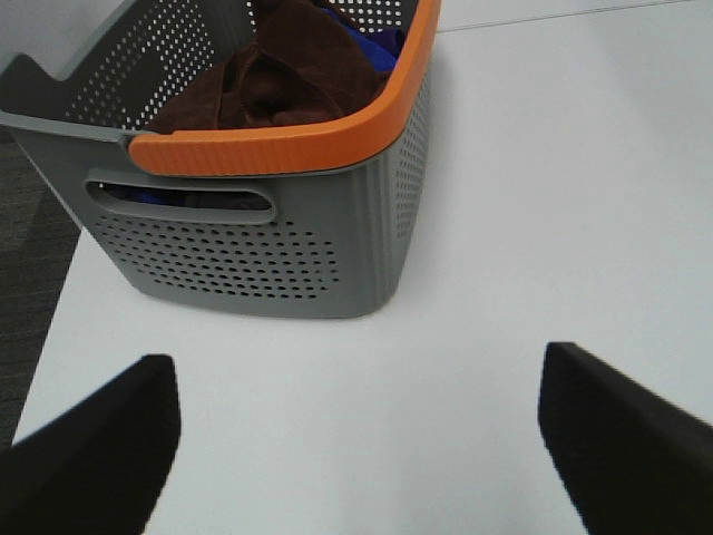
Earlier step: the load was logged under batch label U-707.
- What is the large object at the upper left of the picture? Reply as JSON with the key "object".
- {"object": "laundry basket"}
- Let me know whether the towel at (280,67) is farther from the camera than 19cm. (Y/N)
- Y
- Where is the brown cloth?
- The brown cloth is in the laundry basket.
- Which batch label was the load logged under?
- U-707
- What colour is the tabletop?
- The tabletop is white.
